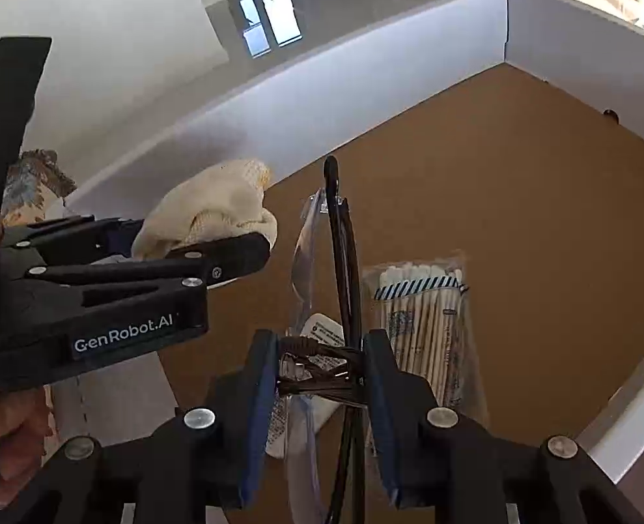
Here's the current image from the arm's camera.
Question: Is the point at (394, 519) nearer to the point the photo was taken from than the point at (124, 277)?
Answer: nope

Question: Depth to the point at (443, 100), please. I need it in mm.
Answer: 360 mm

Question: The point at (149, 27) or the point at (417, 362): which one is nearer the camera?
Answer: the point at (417, 362)

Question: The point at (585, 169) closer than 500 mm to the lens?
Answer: yep

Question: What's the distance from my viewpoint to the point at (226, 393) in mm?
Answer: 89 mm

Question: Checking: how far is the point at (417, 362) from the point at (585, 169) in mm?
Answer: 214 mm

